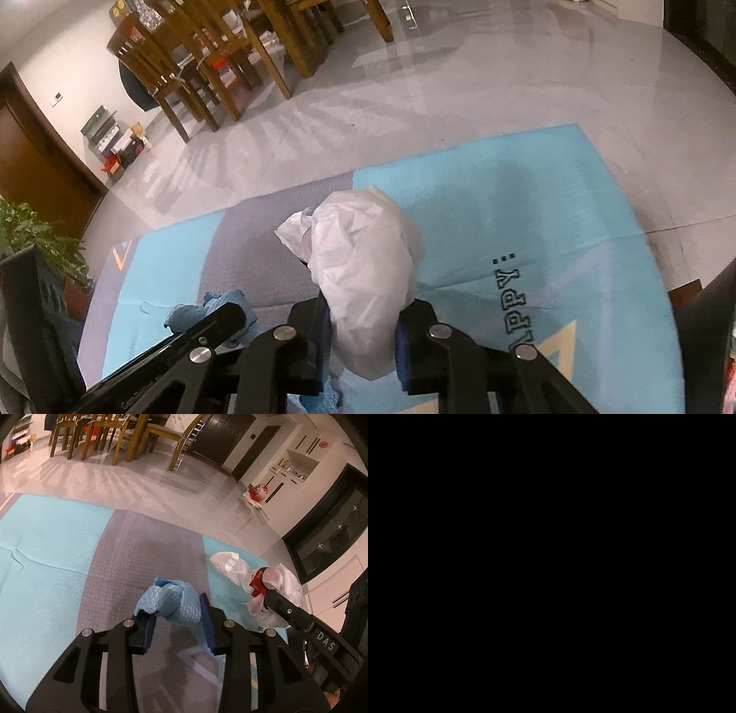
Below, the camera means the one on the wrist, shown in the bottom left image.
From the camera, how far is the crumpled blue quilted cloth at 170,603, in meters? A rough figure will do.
0.09
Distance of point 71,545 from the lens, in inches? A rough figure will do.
5
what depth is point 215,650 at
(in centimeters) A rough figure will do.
6
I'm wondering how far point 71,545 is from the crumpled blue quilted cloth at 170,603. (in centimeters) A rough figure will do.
14
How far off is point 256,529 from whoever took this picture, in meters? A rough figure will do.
1.38
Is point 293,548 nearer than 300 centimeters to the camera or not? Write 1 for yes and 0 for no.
1
